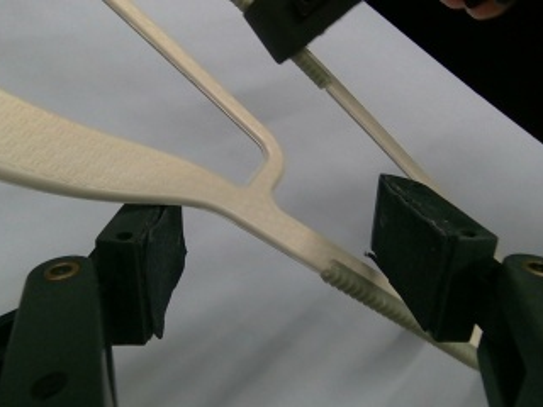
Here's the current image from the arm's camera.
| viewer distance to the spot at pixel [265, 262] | 18cm |
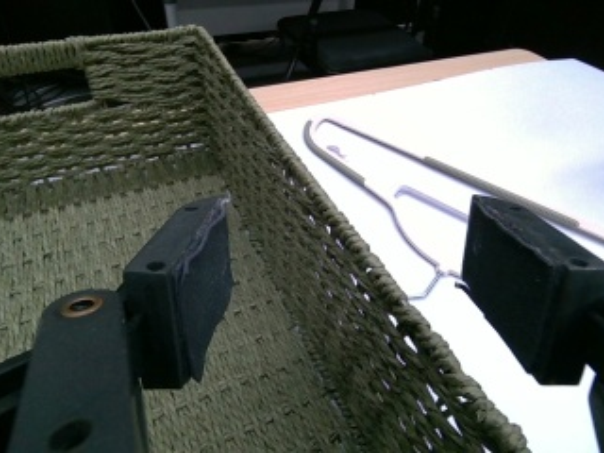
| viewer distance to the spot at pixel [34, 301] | 28cm |
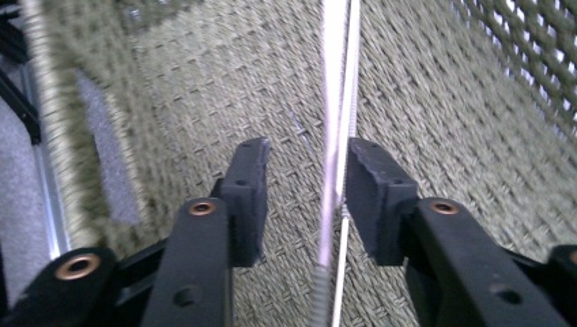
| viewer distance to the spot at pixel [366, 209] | 9cm |
